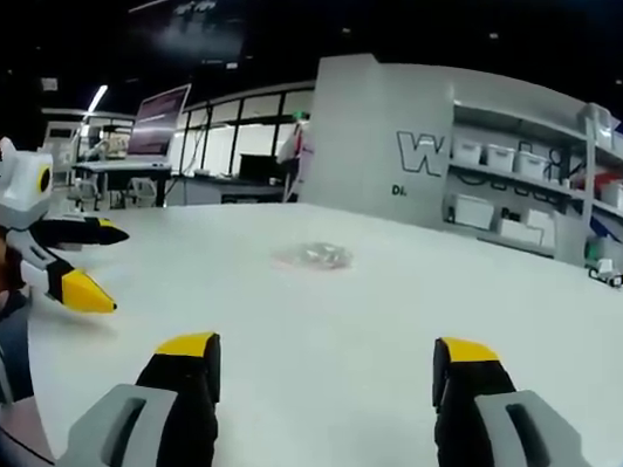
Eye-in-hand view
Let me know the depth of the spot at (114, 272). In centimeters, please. 23.2 centimeters
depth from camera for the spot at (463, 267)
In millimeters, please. 478 millimeters
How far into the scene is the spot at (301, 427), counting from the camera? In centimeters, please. 10.8 centimeters
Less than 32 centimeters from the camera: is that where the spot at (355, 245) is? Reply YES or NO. NO
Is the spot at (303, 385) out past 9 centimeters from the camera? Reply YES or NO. YES
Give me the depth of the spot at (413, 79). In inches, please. 94.4 inches
